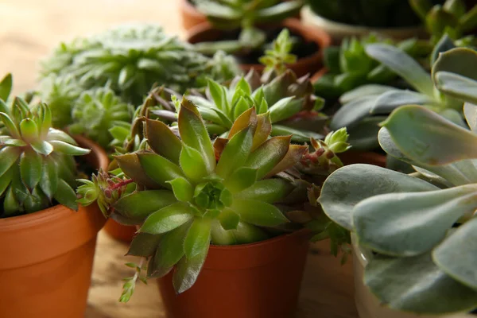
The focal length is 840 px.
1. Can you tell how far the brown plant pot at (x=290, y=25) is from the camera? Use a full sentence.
The distance between the lens and the brown plant pot at (x=290, y=25) is 0.733 meters.
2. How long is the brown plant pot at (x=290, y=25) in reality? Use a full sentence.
The longest side of the brown plant pot at (x=290, y=25) is approximately 0.116 meters.
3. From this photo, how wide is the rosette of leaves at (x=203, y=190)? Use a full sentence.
The real-world width of the rosette of leaves at (x=203, y=190) is close to 0.089 meters.
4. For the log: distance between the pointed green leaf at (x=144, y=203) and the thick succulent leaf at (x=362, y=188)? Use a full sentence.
The actual distance between the pointed green leaf at (x=144, y=203) and the thick succulent leaf at (x=362, y=188) is close to 0.099 meters.
